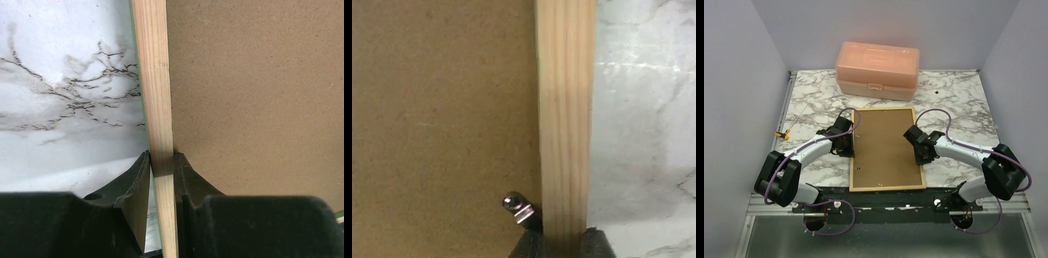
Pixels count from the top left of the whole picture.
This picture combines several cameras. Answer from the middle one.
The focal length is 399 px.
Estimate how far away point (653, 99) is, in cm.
13.7
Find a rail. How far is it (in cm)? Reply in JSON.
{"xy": [565, 74], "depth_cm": 11.6}
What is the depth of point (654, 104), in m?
0.138
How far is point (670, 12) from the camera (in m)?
0.121
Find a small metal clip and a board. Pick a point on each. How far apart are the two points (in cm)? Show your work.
Small metal clip: at (518, 205), depth ~ 14.3 cm
Board: at (389, 94), depth ~ 11.6 cm
Offset across the image ~ 4.8 cm
Depth offset = 14.3 - 11.6 = 2.7 cm
Distance = sqrt(offset across the image**2 + depth offset**2) = sqrt(4.8**2 + 2.7**2) = 5.5 cm
